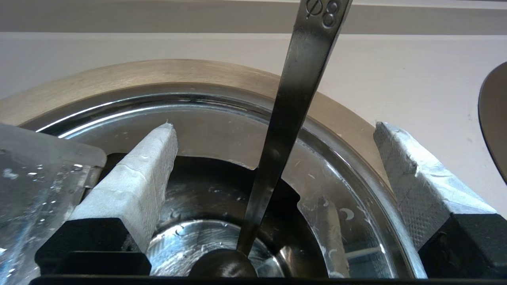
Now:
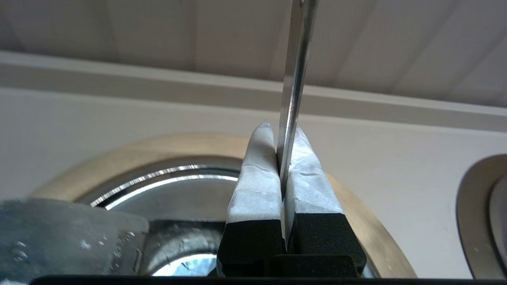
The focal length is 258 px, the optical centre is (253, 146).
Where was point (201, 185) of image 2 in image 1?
[169, 109]
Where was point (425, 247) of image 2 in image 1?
[447, 160]
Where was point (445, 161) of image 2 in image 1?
[461, 72]
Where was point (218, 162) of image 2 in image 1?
[188, 83]
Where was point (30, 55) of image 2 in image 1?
out of view
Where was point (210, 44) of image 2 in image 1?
out of view
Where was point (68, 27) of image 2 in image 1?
out of view
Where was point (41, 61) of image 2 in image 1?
out of view
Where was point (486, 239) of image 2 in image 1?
out of view
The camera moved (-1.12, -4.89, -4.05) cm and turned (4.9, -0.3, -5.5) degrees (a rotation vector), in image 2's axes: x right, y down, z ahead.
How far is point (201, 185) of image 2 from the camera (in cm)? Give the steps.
Match in image 1: (169, 109)
Lens distortion: small
Without the rotation = (169, 109) rotated by (-4.9, 0.3, 5.5) degrees = (174, 124)
Shift in y = 124 - 185 = -61 px
Pixels from centre = 124 - 146 = -22 px
Depth = (focal length × move down - pixels from centre × move ahead) / shift = (258 × (-4.89) - (-22) × (-4.05)) / (-61) = (-1261.62 - 89.1) / (-61) = -1350.72 / (-61) = 22.1 cm
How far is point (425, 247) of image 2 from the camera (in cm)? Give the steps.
Match in image 1: (447, 160)
Lens distortion: small
Without the rotation = (447, 160) rotated by (-4.9, 0.3, 5.5) degrees = (448, 201)
Shift in y = 201 - 247 = -46 px
Pixels from centre = 201 - 146 = 55 px
Depth = (focal length × move down - pixels from centre × move ahead) / shift = (258 × (-4.89) - 55 × (-4.05)) / (-46) = (-1261.62 - (-222.75)) / (-46) = -1038.87 / (-46) = 22.6 cm
